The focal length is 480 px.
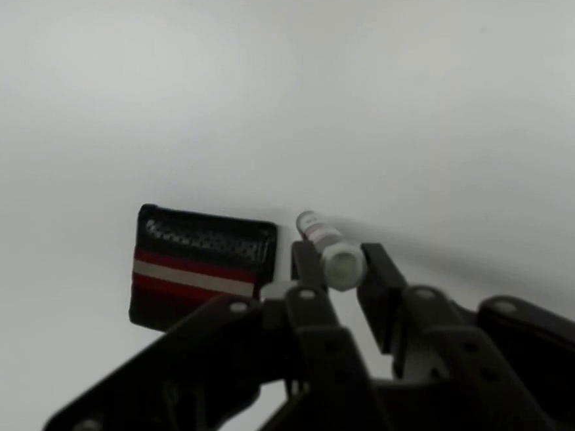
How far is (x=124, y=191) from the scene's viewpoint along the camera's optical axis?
368 millimetres

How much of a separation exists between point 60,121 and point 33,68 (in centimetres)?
5.0

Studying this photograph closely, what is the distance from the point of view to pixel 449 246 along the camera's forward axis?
0.301 m

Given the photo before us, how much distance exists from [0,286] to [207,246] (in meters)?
0.233

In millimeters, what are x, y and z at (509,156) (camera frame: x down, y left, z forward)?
(-34, -126, 286)

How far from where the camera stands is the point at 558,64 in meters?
0.274

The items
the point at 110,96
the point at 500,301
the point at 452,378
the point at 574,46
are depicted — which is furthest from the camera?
the point at 110,96

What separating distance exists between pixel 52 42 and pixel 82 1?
0.042 m

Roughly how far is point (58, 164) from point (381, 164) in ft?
0.853

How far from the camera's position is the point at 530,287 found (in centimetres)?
29.0

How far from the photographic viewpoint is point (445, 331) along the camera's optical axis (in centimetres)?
10.6

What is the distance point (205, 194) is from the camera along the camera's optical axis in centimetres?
34.7

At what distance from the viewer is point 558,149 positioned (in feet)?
0.914

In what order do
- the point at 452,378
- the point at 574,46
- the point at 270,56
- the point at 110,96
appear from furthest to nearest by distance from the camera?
the point at 110,96 > the point at 270,56 > the point at 574,46 > the point at 452,378

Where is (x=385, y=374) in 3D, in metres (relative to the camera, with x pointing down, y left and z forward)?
(0.105, -0.064, 0.322)

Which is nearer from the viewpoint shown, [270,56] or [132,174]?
[270,56]

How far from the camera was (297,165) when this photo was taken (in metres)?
0.324

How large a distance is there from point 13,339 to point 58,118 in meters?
0.208

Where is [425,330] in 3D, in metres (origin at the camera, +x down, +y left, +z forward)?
(0.026, -0.031, 0.109)

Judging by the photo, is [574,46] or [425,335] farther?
[574,46]

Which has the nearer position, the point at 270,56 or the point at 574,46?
the point at 574,46

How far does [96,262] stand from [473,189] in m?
0.286

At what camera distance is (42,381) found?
1.372 feet
